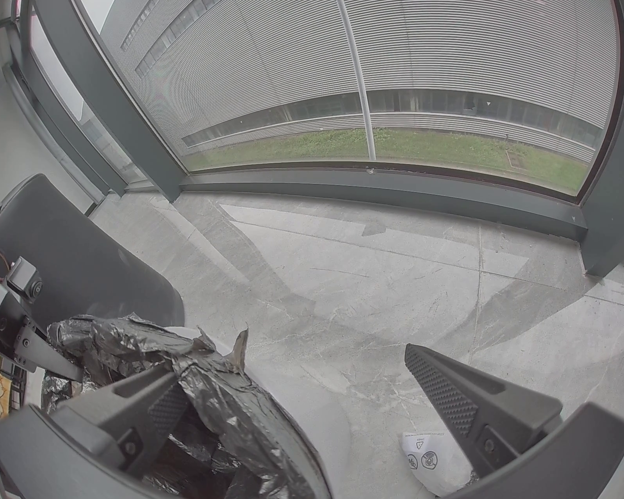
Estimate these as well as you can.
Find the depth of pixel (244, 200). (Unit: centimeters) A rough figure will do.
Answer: 64
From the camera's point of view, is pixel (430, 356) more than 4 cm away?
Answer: yes
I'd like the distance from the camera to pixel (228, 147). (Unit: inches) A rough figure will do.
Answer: 24
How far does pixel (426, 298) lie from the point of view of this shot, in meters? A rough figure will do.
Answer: 0.31
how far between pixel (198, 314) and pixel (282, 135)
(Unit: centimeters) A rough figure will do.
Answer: 50
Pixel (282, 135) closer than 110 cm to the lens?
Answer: yes
